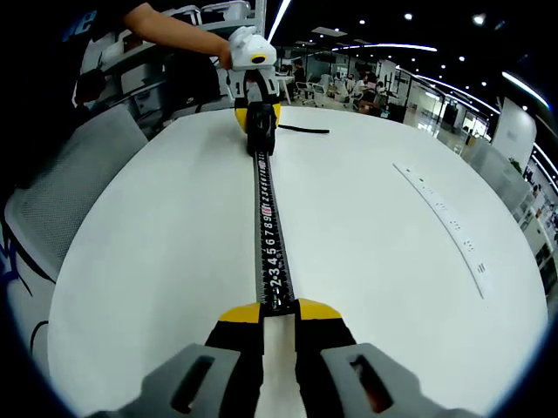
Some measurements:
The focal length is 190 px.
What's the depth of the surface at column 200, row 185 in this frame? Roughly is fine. ~24 cm
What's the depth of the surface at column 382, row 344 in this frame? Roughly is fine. ~11 cm
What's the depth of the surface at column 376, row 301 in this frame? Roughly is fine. ~13 cm
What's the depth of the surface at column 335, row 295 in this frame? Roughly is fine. ~14 cm
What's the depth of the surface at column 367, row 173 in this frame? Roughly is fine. ~28 cm
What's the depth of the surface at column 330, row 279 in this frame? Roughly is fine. ~15 cm
